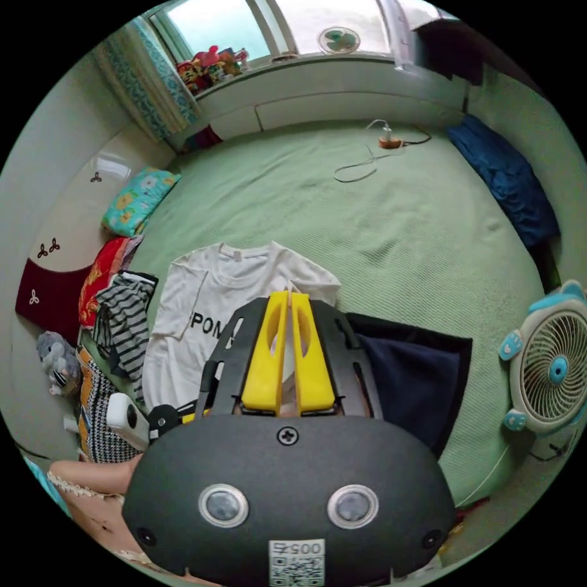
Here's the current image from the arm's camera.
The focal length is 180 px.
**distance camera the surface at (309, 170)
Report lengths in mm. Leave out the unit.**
552

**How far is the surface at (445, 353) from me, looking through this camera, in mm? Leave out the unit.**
208

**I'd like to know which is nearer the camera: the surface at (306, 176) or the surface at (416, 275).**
surface at (416, 275)

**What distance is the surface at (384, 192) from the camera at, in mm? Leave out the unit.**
429

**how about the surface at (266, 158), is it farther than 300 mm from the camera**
yes

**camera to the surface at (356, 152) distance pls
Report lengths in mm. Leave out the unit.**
539

